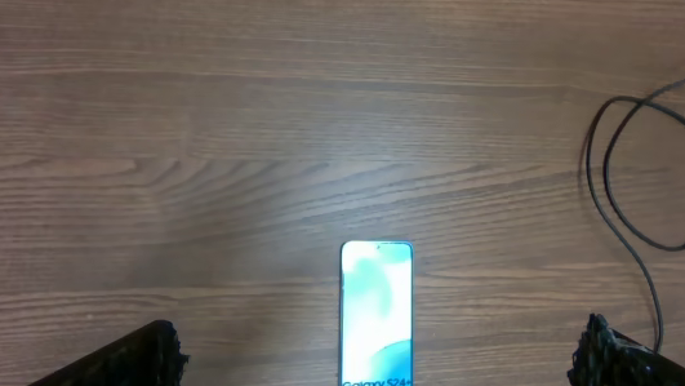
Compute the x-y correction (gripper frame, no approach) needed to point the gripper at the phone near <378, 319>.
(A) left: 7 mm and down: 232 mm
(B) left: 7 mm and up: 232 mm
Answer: (A) left: 7 mm and down: 232 mm
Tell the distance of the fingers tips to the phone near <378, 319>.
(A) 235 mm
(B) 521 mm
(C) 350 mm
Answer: (C) 350 mm
